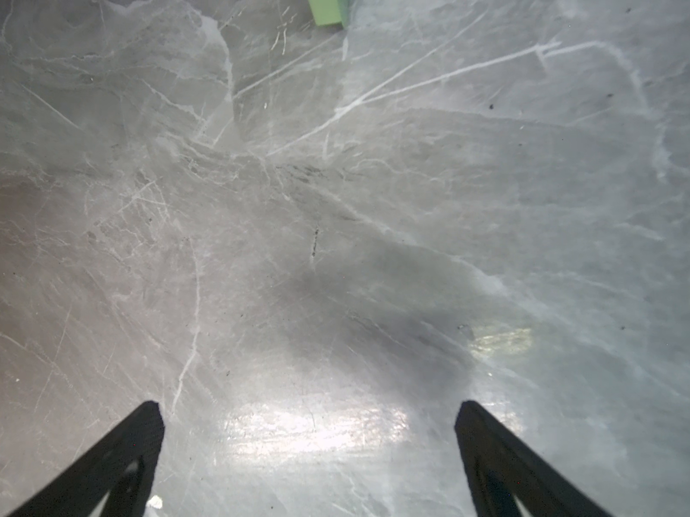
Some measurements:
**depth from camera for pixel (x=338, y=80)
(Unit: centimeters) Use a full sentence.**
The distance from the camera to pixel (x=338, y=80) is 14.8 centimeters.

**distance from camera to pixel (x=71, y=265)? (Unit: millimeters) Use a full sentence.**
In camera coordinates, pixel (x=71, y=265) has a depth of 172 millimeters.

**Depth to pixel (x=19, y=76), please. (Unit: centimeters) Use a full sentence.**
Pixel (x=19, y=76) appears at a camera distance of 18.0 centimeters.

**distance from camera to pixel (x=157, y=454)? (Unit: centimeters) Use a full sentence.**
Pixel (x=157, y=454) sits 8.7 centimeters from the camera.

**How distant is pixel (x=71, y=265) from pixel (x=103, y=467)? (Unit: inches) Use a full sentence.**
Taking depth into account, pixel (x=103, y=467) and pixel (x=71, y=265) are 6.7 inches apart.

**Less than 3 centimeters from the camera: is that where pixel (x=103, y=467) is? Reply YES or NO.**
NO

